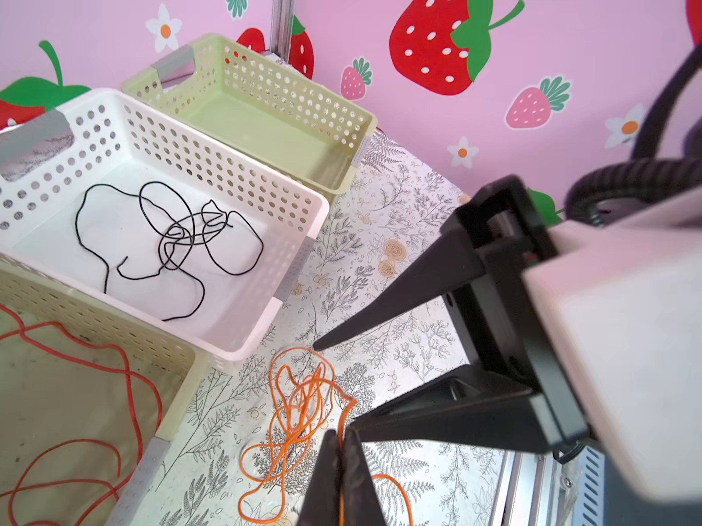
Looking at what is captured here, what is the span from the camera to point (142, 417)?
25.4 centimetres

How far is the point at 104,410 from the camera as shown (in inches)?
9.79

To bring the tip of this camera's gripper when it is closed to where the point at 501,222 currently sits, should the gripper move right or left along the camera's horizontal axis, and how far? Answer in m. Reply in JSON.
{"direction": "right", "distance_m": 0.064}

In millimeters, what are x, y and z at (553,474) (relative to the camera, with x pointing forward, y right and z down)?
(354, 245, 240)

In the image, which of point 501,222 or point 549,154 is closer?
point 501,222

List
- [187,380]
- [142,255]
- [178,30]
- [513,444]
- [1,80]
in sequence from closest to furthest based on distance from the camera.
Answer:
[513,444] → [187,380] → [142,255] → [1,80] → [178,30]

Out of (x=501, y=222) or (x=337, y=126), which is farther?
(x=337, y=126)

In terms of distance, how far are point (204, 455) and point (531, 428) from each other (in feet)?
0.902

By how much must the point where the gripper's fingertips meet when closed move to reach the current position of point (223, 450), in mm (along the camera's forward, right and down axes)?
(173, -116, 109)

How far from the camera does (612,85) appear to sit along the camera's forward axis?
46.7 centimetres

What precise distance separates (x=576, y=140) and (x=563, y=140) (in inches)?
0.74

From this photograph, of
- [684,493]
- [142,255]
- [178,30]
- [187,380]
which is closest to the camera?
[684,493]

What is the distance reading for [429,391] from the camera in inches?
5.77

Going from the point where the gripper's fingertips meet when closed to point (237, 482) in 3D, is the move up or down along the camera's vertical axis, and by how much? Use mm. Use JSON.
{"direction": "down", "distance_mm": 132}

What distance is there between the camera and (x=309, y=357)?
0.336 metres

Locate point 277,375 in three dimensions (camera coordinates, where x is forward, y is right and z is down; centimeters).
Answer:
(31.3, -8.1, 11.6)

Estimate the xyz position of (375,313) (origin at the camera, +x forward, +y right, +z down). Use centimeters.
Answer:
(12.3, 1.0, 2.0)

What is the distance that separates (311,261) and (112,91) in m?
0.297

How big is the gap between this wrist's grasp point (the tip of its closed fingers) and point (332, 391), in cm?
24.6

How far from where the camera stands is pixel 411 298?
119 mm

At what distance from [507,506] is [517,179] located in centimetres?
36.6

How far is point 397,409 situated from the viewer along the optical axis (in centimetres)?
13.9

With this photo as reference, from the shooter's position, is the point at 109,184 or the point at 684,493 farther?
the point at 109,184

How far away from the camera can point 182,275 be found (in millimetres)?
335

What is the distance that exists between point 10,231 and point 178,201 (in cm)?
15.9

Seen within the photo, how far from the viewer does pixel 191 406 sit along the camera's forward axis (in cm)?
27.4

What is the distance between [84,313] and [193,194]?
0.686 ft
